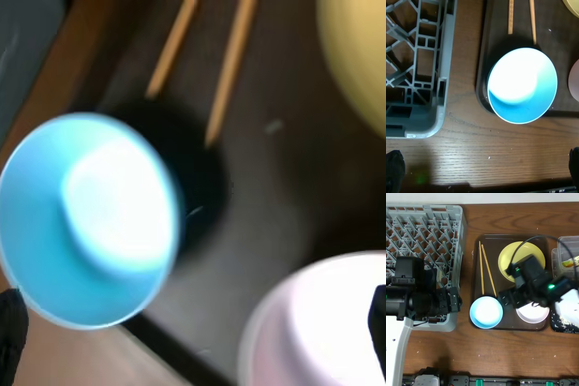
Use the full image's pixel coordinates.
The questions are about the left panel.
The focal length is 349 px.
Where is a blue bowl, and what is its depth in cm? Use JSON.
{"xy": [88, 219], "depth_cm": 24.4}
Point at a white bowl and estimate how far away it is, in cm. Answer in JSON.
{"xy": [344, 320], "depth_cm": 19.1}
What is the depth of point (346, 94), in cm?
19.3
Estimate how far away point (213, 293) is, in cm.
22.0
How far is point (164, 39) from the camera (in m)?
0.225
